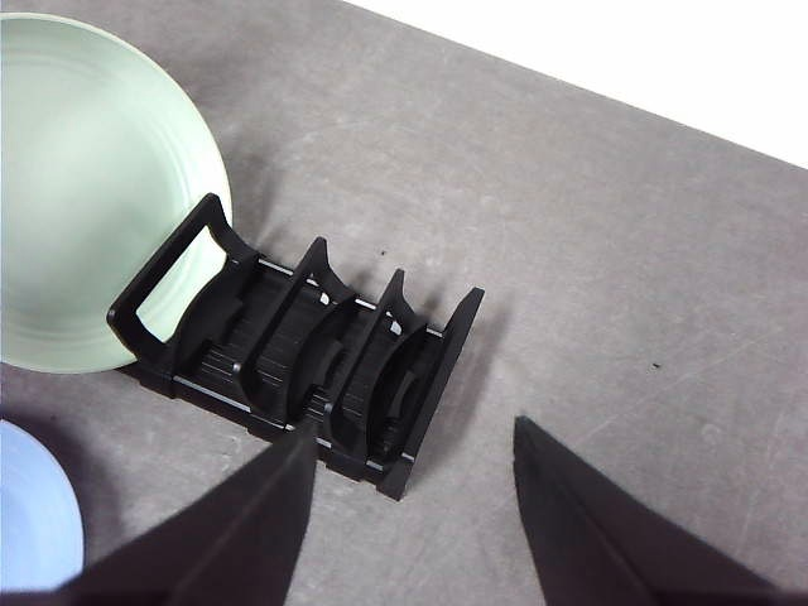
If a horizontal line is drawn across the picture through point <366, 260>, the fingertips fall below it.
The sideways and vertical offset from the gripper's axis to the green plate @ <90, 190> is 7.9 inches left and 0.3 inches up.
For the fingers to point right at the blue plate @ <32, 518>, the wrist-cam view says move down.
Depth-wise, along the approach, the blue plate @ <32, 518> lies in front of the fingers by 5.7 inches.
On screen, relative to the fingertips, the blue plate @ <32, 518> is lower.
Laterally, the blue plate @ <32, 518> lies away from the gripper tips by 8.3 inches left.
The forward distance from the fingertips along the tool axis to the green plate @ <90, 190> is 9.9 inches.
